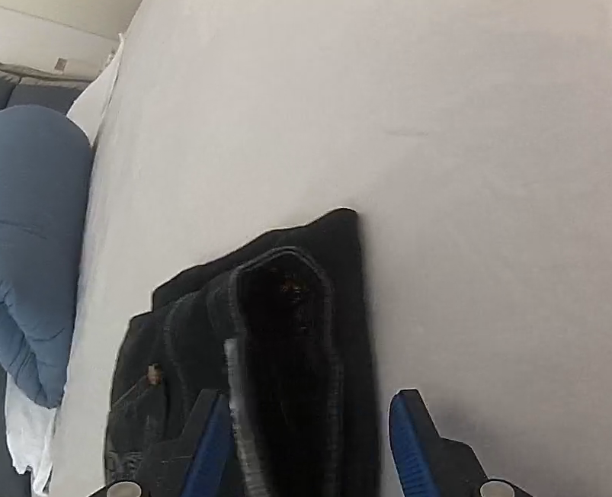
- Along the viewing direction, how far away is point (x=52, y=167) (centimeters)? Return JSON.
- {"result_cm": 105.5}
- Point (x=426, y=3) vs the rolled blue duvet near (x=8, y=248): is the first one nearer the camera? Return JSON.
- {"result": true}
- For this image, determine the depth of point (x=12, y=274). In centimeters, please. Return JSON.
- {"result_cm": 82.5}
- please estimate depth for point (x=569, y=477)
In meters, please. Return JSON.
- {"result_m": 0.084}
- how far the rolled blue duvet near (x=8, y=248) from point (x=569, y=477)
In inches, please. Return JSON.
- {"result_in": 40.4}
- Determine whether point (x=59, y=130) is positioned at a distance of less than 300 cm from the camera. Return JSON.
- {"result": true}
